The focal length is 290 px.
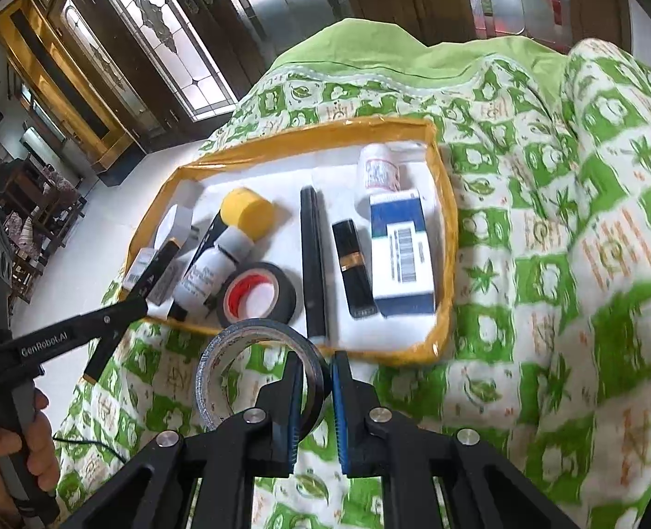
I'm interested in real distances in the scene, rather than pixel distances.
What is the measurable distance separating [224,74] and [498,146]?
1.534 m

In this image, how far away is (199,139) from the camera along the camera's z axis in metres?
1.805

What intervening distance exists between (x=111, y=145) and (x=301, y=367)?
3.001 metres

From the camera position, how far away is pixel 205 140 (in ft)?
5.820

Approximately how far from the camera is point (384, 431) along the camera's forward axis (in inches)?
2.72

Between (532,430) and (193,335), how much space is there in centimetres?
26.4

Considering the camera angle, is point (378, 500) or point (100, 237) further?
point (100, 237)

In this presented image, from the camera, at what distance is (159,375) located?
21.0cm

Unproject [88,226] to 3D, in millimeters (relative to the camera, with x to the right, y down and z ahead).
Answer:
(-2193, -409, 1953)

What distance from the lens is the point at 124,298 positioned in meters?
0.241

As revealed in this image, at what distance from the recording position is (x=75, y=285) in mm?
1475

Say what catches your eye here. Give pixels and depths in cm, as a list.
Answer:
- blue-white box (404, 256): 16.0 cm
- lipstick (353, 270): 18.8 cm
- dark tape roll (244, 344): 12.2 cm

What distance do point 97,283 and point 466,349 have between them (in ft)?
6.181

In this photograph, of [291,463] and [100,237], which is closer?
[291,463]

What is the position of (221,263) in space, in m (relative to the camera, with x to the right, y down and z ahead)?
(-0.083, -0.001, 0.217)

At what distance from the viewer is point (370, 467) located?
6.2 centimetres

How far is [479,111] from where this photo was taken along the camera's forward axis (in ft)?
0.742

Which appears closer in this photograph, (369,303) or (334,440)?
(334,440)
